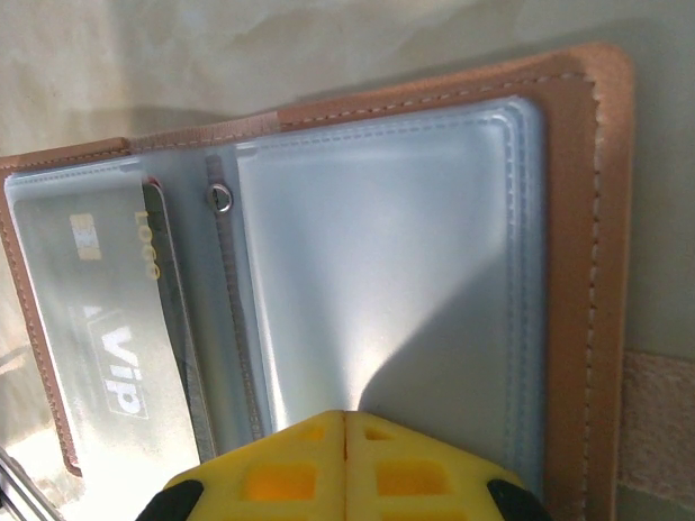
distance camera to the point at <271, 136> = 3.4 in
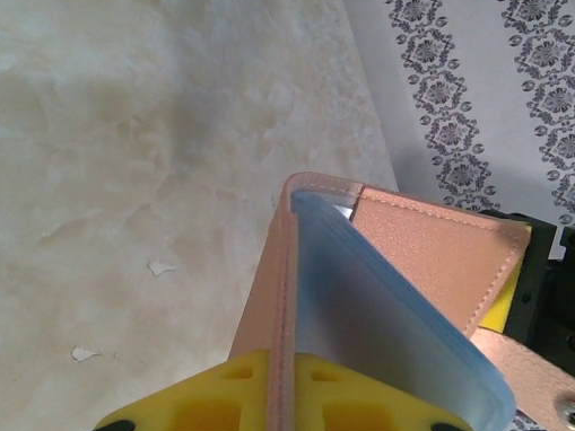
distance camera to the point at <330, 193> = 5.2 in
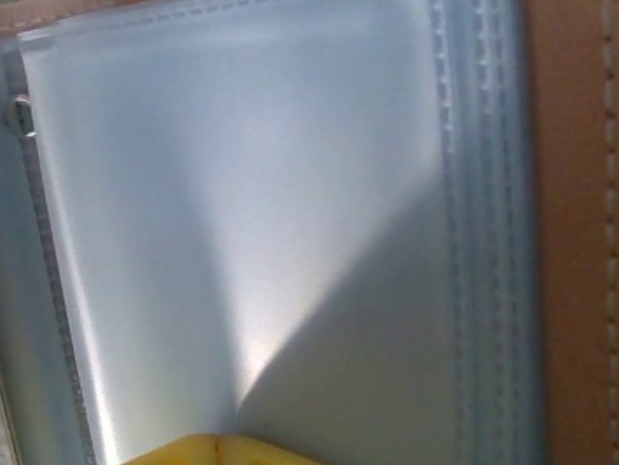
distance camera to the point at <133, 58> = 3.1 in
